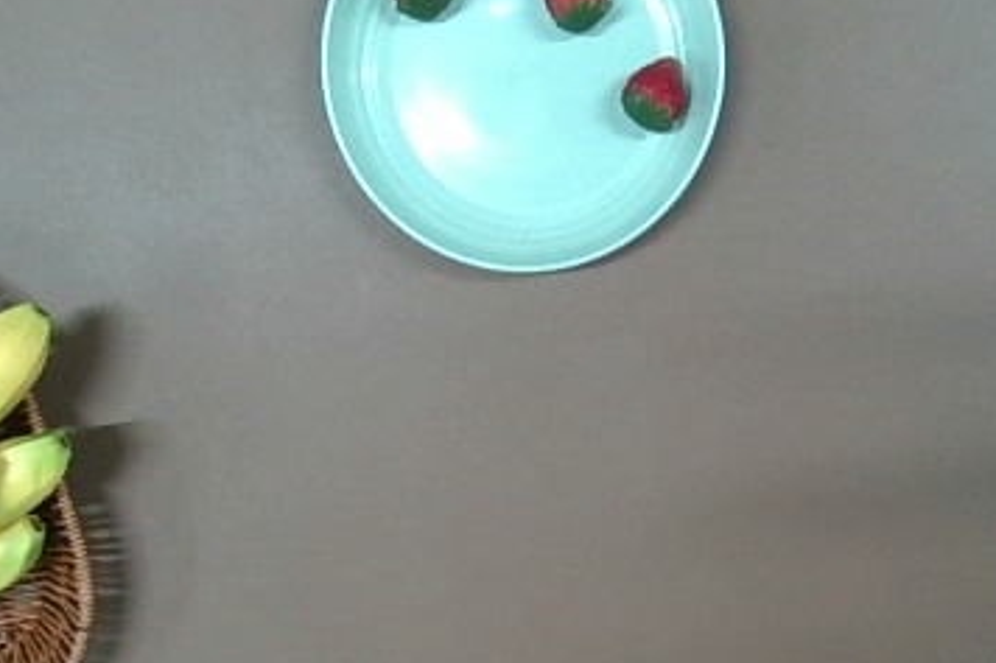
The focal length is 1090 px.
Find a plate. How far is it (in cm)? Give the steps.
Location: (482, 132)
Opposite edges: (323, 60), (723, 60)
Span in the image = 723 - 323 = 400 px
Actual span ~ 19.8 cm
Distance = focal length * actual span / span in the image = 1090 * 19.8 / 400 = 54.0 cm
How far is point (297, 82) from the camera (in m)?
0.556
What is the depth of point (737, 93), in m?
0.559
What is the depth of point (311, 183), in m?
0.567
